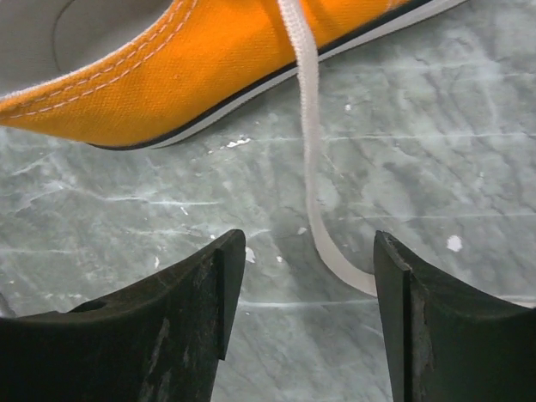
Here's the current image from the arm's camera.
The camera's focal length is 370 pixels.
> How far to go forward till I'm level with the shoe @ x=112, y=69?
16 millimeters
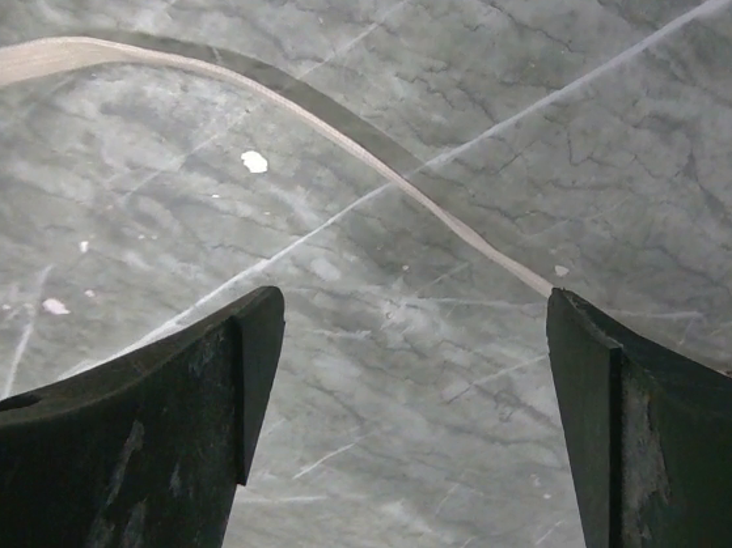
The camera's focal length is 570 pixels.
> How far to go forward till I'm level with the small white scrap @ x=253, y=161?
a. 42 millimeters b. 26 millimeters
a.
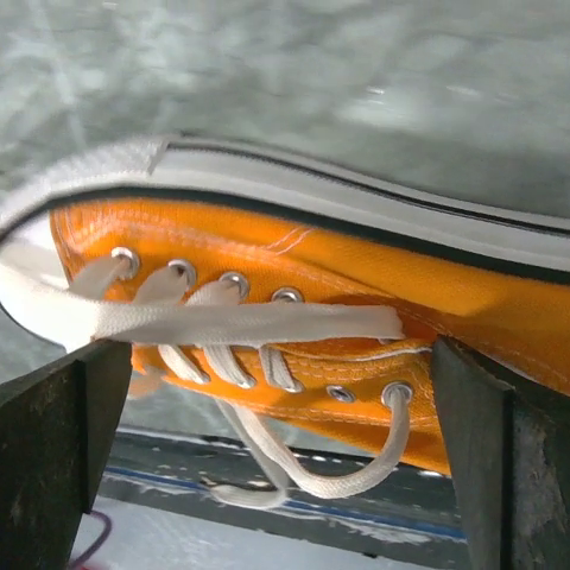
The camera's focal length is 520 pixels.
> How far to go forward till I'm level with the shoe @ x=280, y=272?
8 millimeters
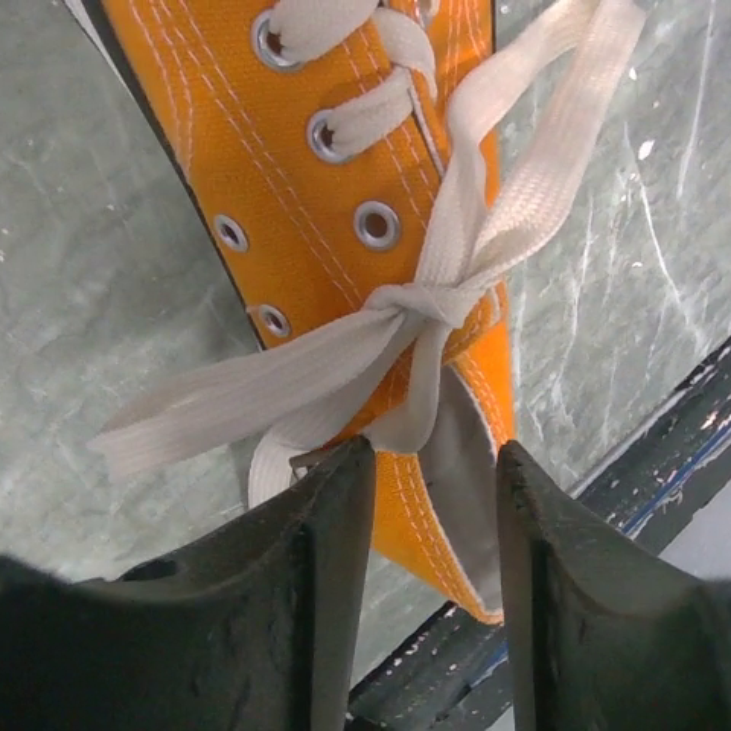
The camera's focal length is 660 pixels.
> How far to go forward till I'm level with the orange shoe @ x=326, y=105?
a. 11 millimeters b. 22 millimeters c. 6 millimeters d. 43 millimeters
b.
